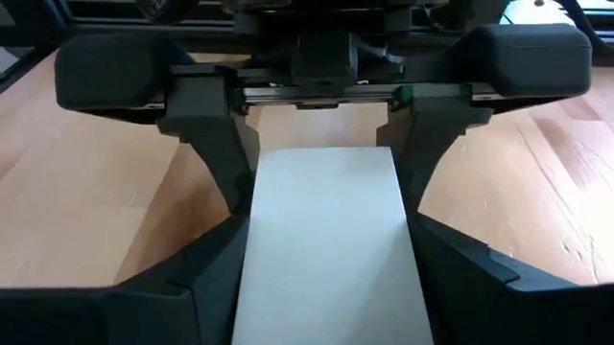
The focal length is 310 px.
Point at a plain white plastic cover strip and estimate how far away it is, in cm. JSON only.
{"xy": [331, 292], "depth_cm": 8.6}
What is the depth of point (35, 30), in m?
0.281
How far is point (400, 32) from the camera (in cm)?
11.8
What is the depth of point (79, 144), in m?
0.201
